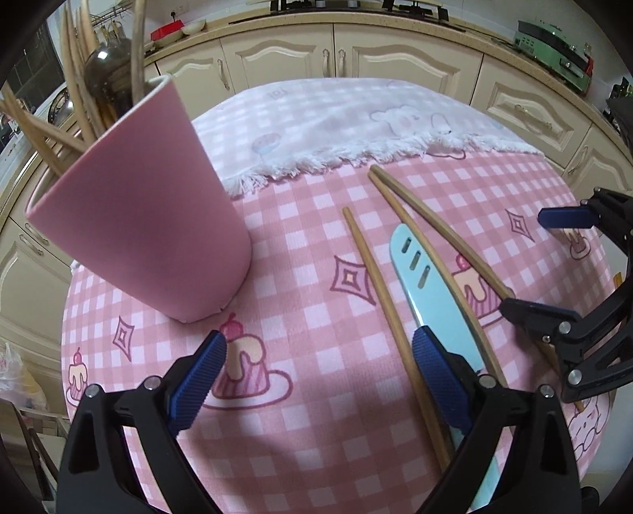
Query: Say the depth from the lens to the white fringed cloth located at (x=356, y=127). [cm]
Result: 19.4
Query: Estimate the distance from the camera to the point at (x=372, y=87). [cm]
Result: 24.0
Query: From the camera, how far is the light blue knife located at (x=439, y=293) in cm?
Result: 12.0
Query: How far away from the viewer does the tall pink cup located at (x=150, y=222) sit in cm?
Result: 6.7
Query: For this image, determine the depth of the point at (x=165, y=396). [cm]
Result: 6.2
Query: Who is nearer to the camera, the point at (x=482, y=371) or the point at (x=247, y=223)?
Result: point at (x=482, y=371)
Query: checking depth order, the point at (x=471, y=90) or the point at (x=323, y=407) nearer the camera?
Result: point at (x=323, y=407)
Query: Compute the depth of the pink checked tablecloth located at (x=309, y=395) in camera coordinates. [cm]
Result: 10.7
